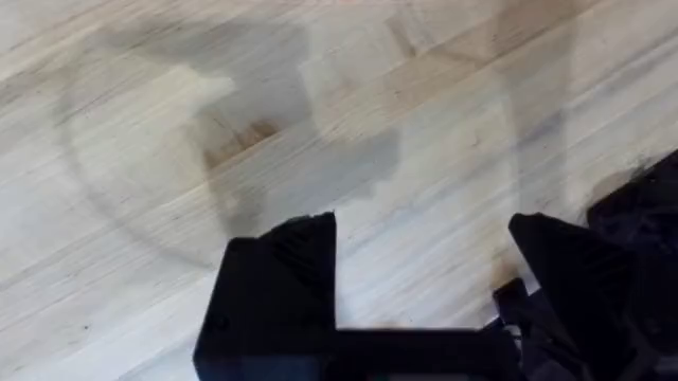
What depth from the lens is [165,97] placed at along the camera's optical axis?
1.116ft

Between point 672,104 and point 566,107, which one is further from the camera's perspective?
point 672,104

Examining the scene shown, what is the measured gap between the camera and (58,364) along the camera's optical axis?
0.369m

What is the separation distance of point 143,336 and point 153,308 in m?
0.031

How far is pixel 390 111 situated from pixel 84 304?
353 millimetres

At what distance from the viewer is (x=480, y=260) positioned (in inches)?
19.24

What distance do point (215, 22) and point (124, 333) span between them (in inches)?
12.17

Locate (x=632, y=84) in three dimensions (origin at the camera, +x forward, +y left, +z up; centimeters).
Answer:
(49.1, -37.8, 14.0)

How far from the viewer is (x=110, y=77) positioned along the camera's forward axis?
325mm

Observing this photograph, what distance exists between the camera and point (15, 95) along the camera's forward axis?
309 mm

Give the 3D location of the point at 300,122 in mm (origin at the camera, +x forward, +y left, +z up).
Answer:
(380, 35, 71)

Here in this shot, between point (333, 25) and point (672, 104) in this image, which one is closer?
point (333, 25)

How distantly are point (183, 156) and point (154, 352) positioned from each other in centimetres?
20.7

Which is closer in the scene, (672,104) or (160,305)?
(160,305)

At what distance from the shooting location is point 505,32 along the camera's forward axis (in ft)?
1.383

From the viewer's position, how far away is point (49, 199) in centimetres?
33.4

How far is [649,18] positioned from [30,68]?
0.660m

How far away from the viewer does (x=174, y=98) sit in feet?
1.122

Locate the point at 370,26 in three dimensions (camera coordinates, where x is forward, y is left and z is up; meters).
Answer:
(0.377, -0.034, 0.164)

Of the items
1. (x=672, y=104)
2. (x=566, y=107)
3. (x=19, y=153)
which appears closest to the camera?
(x=19, y=153)

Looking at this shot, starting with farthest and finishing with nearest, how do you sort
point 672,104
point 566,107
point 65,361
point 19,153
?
point 672,104
point 566,107
point 65,361
point 19,153

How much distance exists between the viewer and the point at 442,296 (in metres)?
0.485

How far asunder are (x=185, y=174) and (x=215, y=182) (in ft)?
0.091
